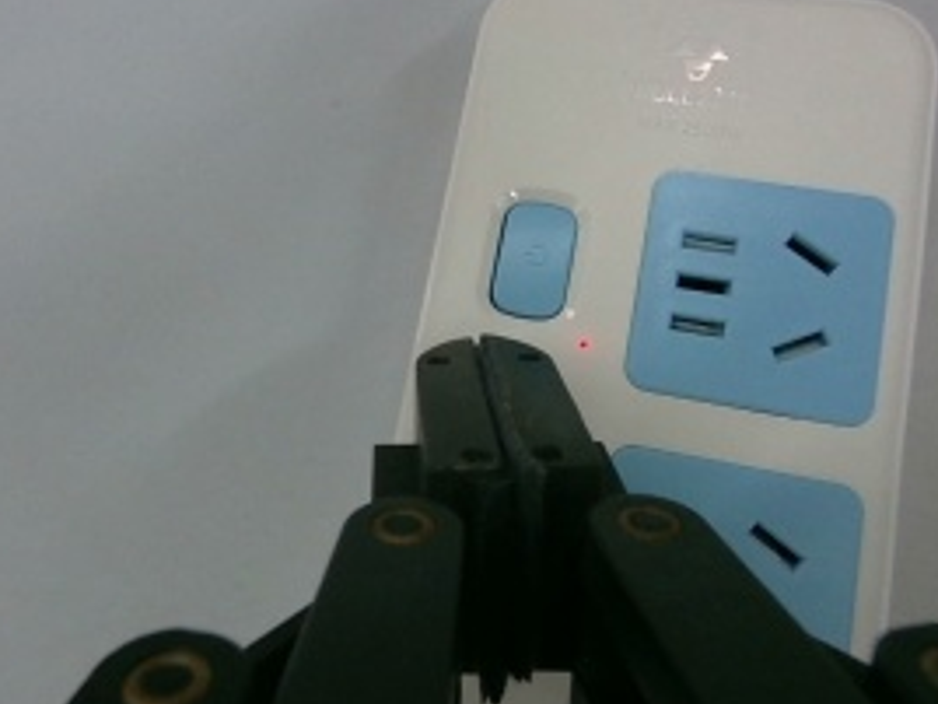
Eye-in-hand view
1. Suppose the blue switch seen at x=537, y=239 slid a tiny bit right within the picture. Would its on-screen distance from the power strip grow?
no
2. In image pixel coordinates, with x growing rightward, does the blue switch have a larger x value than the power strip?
no
